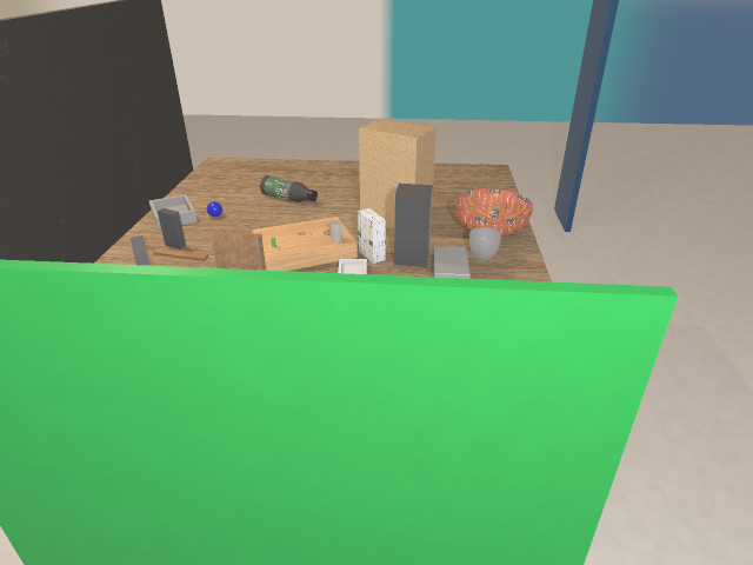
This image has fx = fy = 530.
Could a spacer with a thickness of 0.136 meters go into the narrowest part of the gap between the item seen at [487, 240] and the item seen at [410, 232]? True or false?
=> False.
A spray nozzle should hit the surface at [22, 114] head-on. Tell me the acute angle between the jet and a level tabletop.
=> Approx. 0 degrees.
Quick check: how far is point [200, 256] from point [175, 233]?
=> Approx. 0.081 meters.
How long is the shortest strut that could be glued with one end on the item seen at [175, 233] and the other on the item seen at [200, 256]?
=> Approx. 0.014 meters.
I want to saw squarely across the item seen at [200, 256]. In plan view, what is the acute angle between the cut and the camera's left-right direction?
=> Approx. 76 degrees.
